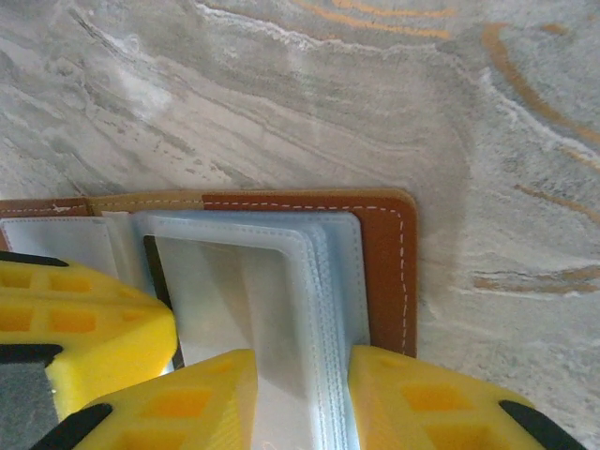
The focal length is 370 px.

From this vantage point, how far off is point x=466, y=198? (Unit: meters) That's 0.075 m.
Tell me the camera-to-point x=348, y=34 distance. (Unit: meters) It's 0.075 m away.
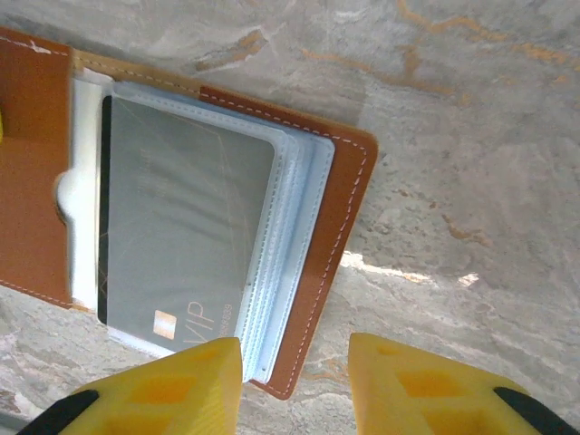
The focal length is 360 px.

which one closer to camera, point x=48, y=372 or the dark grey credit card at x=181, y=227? The dark grey credit card at x=181, y=227.
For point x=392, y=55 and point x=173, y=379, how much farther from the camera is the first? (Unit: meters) Just about 0.025 m.
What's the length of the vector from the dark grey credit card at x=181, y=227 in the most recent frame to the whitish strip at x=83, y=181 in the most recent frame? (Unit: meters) Roughly 0.045 m in a straight line.
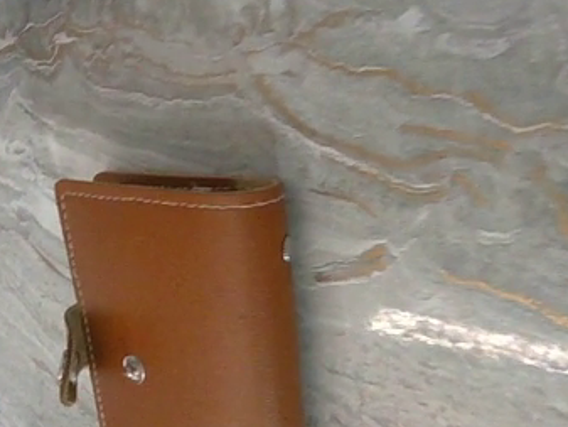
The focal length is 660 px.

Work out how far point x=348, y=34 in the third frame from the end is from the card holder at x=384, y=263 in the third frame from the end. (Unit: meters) That's roughly 0.050 m.
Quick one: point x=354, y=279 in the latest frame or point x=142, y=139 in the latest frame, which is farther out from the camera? The more distant is point x=142, y=139 in the latest frame.
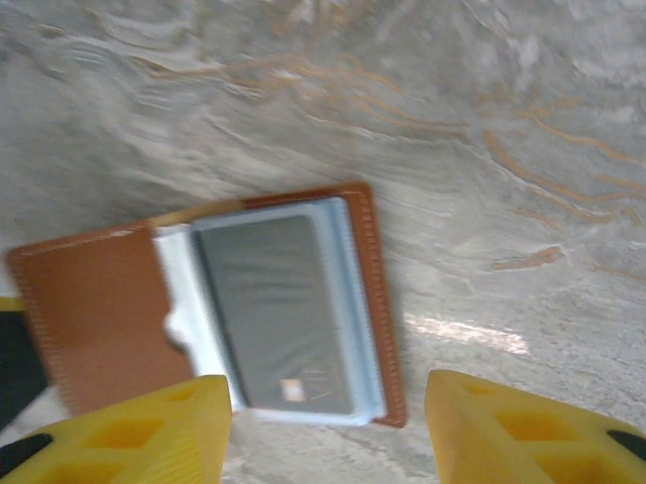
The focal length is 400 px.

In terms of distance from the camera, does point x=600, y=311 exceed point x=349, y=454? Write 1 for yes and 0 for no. 0
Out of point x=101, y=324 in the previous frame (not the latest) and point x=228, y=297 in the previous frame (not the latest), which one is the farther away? The more distant is point x=101, y=324 in the previous frame (not the latest).
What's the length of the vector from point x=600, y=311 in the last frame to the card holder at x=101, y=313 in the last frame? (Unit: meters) Straight line: 0.201 m.
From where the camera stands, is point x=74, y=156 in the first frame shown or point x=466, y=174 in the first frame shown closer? Pretty sure it's point x=466, y=174 in the first frame shown.
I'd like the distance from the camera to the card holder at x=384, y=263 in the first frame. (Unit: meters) 0.084 m from the camera.
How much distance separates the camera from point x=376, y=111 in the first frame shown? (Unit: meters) Looks like 0.077 m.
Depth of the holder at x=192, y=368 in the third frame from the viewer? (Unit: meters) 0.170 m.
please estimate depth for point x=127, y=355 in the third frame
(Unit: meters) I'd say 0.188 m.
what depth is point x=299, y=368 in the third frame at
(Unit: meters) Looks like 0.168 m.
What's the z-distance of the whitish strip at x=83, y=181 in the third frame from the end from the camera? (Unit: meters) Estimated at 0.127 m.
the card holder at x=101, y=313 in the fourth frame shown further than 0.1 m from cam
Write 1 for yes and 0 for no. 1
